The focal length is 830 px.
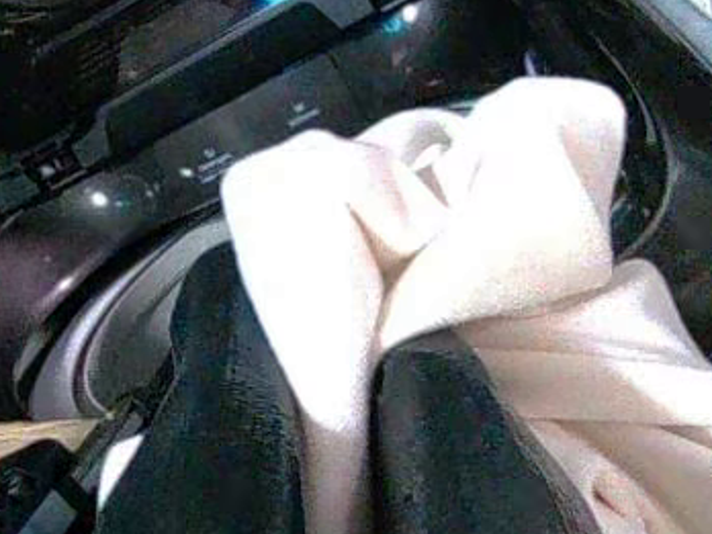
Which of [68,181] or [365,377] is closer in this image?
[365,377]

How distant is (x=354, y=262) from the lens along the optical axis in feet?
0.262

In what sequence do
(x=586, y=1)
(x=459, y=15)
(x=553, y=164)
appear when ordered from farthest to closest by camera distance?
(x=459, y=15) > (x=586, y=1) > (x=553, y=164)

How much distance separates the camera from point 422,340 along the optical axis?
80 mm

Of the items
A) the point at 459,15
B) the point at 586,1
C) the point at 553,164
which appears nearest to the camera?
the point at 553,164

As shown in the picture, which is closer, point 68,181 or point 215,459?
point 215,459

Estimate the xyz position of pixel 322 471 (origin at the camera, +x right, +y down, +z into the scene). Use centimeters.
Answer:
(-0.3, 1.7, 7.2)

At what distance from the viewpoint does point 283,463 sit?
0.065 m

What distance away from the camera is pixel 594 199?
0.323 ft

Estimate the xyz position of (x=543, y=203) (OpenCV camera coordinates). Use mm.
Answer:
(20, -7, 91)

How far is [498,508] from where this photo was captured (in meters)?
0.064

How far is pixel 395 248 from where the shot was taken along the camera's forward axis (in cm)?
8.6

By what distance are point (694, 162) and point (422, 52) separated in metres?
0.348

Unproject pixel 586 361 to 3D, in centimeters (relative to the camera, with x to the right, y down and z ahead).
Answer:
(2.7, 1.1, 10.2)

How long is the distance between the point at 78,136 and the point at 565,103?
661mm

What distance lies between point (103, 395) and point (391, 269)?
59.1 centimetres

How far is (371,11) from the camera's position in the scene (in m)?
0.631

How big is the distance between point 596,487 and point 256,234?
5.2 centimetres

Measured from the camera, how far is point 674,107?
13.47 inches

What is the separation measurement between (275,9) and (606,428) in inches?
23.11

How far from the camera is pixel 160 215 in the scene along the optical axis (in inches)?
29.37

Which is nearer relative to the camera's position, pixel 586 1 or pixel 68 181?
pixel 586 1

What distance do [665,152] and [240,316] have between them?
28.5 centimetres
